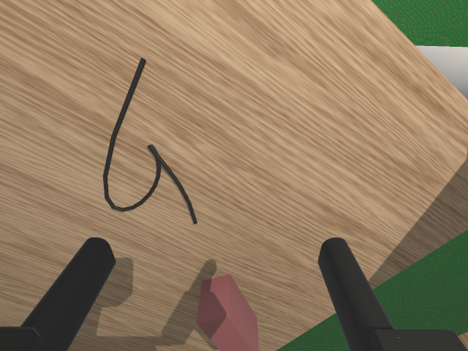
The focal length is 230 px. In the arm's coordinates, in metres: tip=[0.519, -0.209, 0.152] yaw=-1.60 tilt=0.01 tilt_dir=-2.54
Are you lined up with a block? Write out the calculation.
Block: pixel (227, 316)
Spot straight below the gripper: (225, 146)
Error right in the picture ≈ -0.002 m
Error up in the picture ≈ -0.176 m
Picture right, in the arm's axes = (cos(yaw), sin(yaw)) = (cos(-1.60), sin(-1.60)) = (-0.029, -1.000)
Picture up, in the arm's axes = (-sin(yaw), cos(yaw)) = (1.000, -0.029)
Move = error right * picture right + error up * picture up = -0.002 * (-0.029, -1.000) + (-0.176) * (1.000, -0.029) = (-0.176, 0.007) m
Goal = tip + move = (0.519, -0.209) + (-0.176, 0.007) = (0.343, -0.202) m
Length of the move = sqrt((-0.176)^2 + 0.007^2) = 0.176 m
Lined up (within 0.02 m)? 0.176 >= 0.02, so no
